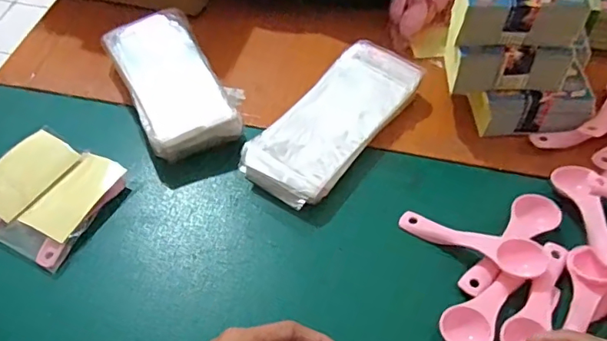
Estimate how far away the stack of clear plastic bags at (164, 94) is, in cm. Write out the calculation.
Opposite edges: (148, 15), (210, 148)
Real size ~ 15.2 cm
Size in the image = sqrt((210 - 148)**2 + (148 - 15)**2) = 147 px
Focal length ~ 510 px
Distance from the camera = focal length * real size / size in the image = 510 * 15.2 / 147 = 52.7 cm
